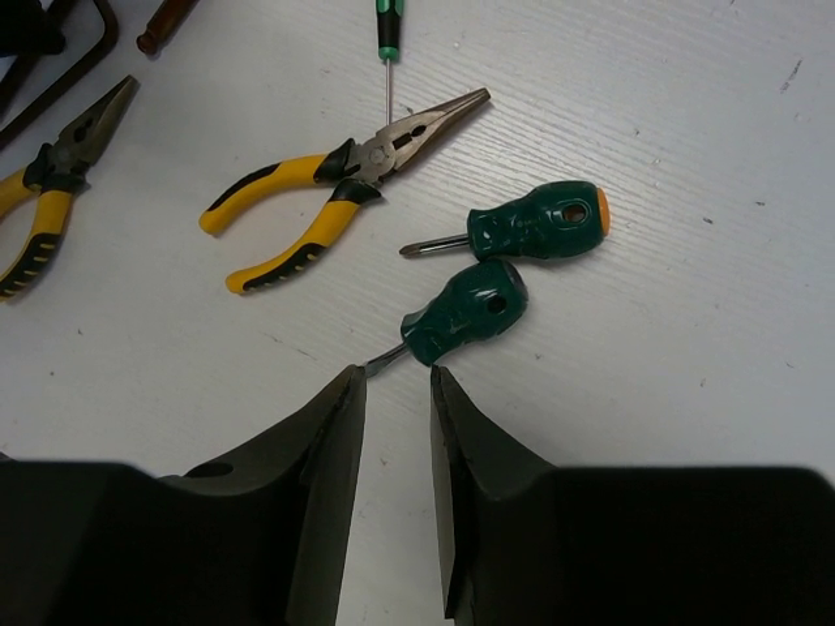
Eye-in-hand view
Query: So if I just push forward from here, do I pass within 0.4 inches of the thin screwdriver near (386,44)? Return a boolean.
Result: False
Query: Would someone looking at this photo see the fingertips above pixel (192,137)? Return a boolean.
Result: False
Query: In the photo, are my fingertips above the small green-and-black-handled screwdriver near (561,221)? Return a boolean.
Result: False
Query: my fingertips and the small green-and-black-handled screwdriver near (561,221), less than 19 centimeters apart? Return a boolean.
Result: True
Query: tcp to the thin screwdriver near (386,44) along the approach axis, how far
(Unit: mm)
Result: 181 millimeters
